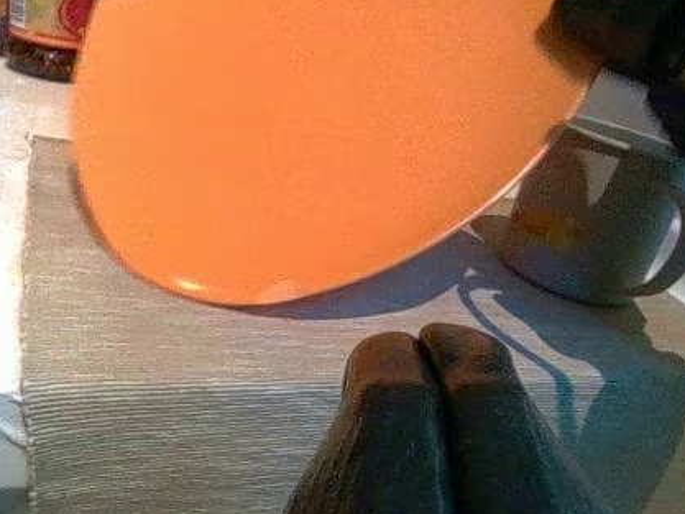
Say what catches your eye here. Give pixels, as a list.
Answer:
- worktop (332, 414)

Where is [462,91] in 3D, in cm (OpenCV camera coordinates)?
(4.8, -6.6, 26.9)

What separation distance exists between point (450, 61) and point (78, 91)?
6.49 inches

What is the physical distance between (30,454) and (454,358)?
6.39 inches

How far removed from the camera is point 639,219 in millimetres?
308

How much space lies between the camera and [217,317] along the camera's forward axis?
0.23 meters

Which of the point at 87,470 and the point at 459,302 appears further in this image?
the point at 459,302

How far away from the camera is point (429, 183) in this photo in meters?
0.26

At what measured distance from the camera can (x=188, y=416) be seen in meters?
0.21

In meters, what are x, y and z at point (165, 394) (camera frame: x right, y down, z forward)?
(-0.053, 0.042, 0.203)

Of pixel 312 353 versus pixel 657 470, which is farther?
pixel 657 470

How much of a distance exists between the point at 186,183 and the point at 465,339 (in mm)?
210

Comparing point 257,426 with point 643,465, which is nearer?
point 257,426

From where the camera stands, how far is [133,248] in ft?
0.87

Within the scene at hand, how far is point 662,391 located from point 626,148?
11.0 cm

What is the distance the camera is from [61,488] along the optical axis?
0.21 metres

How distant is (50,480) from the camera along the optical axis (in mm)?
205

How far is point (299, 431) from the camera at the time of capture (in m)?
0.23
